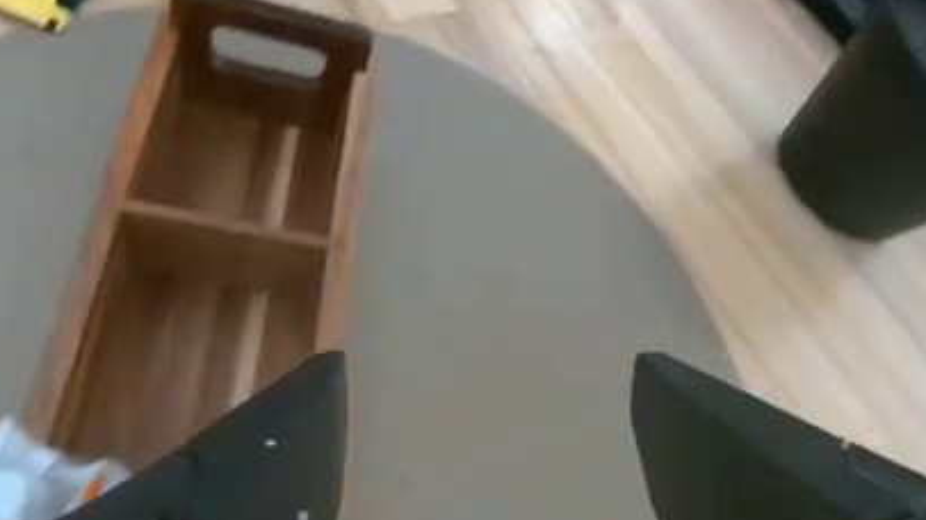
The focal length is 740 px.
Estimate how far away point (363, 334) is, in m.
0.277
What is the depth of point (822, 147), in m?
0.370
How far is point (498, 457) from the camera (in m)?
0.269
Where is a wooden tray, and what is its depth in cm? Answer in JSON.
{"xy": [210, 288], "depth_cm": 25.7}
